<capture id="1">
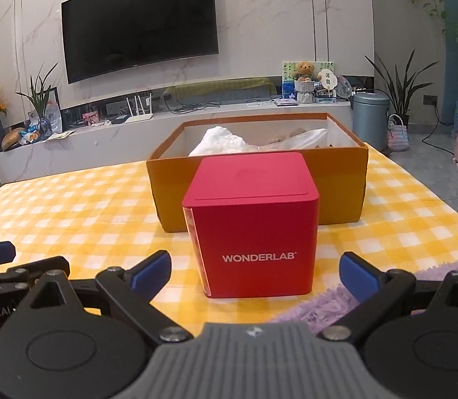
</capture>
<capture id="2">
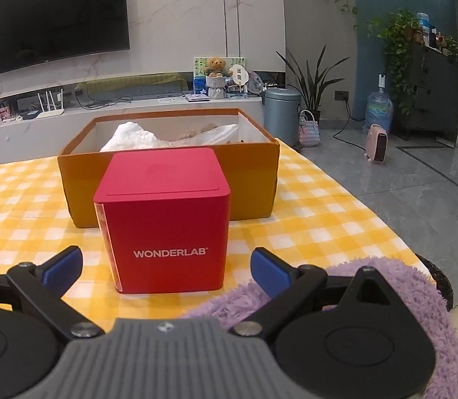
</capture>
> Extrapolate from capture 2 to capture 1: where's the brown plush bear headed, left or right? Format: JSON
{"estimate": "right"}
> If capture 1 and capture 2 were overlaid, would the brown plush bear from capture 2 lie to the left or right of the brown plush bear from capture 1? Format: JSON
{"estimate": "left"}
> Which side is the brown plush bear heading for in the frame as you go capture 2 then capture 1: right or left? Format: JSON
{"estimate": "right"}
